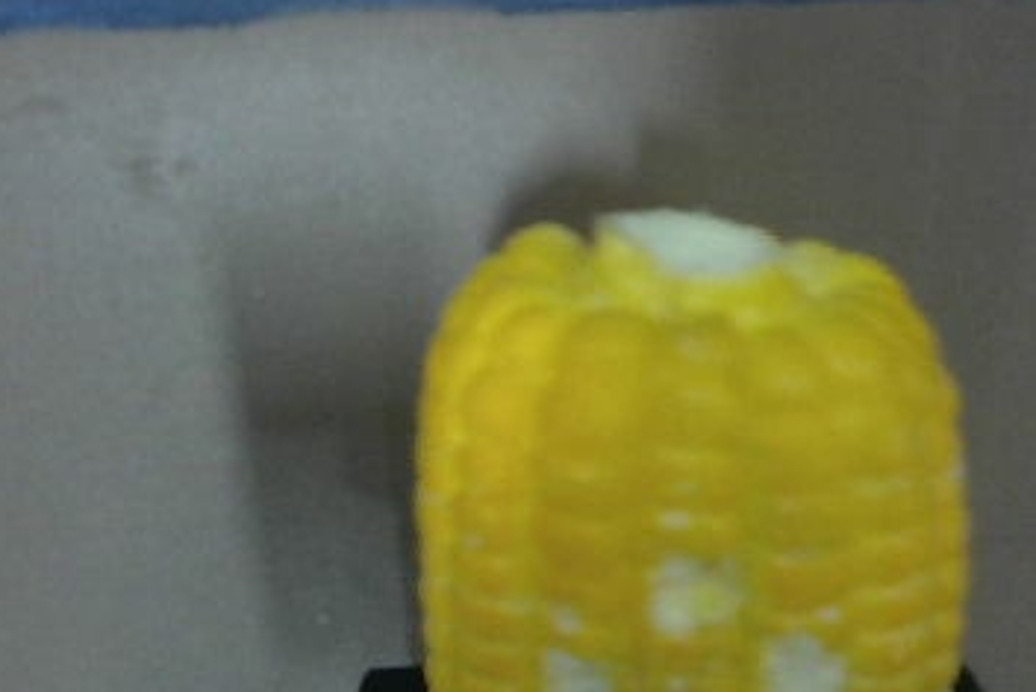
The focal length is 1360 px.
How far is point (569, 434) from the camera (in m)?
0.11
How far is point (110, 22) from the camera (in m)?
0.15
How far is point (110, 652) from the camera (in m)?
0.17
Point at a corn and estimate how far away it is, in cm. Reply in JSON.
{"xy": [696, 496], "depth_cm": 11.0}
